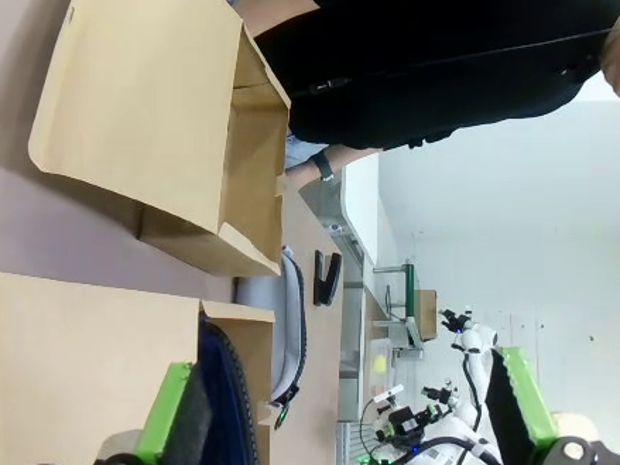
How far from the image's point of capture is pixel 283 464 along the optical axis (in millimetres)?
830

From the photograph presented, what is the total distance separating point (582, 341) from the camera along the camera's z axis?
3169mm

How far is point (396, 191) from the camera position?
3.388 meters

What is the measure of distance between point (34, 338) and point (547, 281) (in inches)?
144.41

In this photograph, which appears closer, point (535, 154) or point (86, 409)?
point (86, 409)

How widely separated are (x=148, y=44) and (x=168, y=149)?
0.309 feet

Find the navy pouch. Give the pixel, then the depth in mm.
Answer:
[228, 436], 436 mm

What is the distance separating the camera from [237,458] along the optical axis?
427 millimetres

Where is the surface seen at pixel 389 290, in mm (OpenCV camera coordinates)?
(384, 283, 2464)

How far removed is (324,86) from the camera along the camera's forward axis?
82.5cm

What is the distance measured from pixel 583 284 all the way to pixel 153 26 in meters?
3.653

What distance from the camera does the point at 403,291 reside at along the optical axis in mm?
2422

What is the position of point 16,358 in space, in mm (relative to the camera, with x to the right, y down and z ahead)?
(-175, 74, 264)

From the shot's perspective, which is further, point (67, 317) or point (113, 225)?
point (113, 225)

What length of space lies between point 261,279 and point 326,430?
1.824ft

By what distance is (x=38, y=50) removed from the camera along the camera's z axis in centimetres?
33.9

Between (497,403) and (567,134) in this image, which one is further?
(567,134)

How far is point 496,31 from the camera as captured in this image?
2.156 ft
